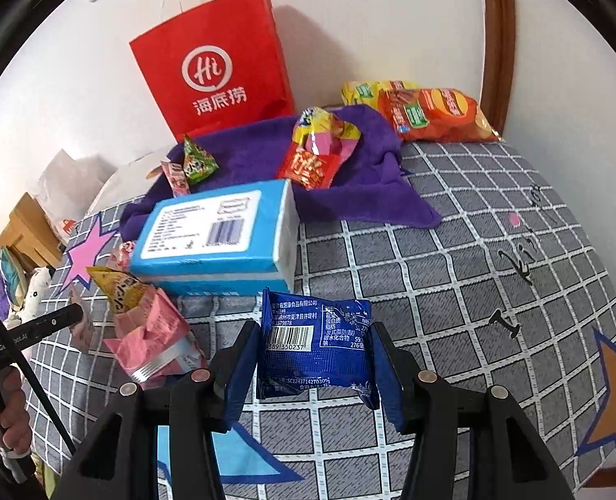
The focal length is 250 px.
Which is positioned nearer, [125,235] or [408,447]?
[408,447]

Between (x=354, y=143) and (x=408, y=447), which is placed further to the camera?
(x=354, y=143)

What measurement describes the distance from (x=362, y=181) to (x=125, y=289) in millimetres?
287

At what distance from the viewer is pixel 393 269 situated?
21.1 centimetres

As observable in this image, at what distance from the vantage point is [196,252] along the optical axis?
18.8 centimetres

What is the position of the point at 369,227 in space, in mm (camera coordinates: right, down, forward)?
(61, -23, 246)

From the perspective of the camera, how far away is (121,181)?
1.507ft

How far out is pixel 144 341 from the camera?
0.155 metres

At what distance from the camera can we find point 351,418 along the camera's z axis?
0.142 meters

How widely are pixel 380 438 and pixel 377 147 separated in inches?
11.78

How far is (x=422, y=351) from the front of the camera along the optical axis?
16.3 centimetres

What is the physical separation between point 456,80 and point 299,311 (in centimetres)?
62.8

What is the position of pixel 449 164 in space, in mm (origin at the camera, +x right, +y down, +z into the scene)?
(188, -117, 290)

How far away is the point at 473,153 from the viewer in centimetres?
30.4

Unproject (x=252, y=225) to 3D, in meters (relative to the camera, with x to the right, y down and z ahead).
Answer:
(-0.043, -0.019, 0.191)

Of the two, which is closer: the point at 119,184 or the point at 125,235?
the point at 125,235

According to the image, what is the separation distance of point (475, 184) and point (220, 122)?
0.410m

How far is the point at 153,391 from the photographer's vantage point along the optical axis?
0.064m

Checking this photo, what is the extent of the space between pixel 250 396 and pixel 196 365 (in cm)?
5.0

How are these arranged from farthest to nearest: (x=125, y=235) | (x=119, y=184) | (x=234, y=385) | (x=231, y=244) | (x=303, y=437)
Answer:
1. (x=119, y=184)
2. (x=125, y=235)
3. (x=231, y=244)
4. (x=303, y=437)
5. (x=234, y=385)

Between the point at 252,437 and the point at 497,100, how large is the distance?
29.21 inches

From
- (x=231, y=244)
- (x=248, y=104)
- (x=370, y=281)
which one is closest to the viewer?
(x=231, y=244)

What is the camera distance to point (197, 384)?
0.219 ft
